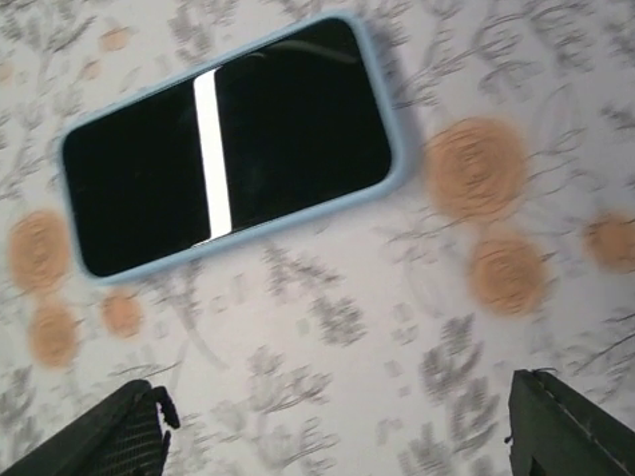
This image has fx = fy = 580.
Operator: Measure the width of the black phone seen at [254, 146] from the image.
Robot: The black phone seen at [254, 146]: about 0.075 metres.
Operator: How far is the pale blue phone case seen at [400, 154] from me, looking through this camera?
Robot: Estimated at 0.211 metres.
Operator: Could you estimate how far the black phone seen at [254, 146] is from the camera?
Robot: The black phone seen at [254, 146] sits about 0.230 metres away.
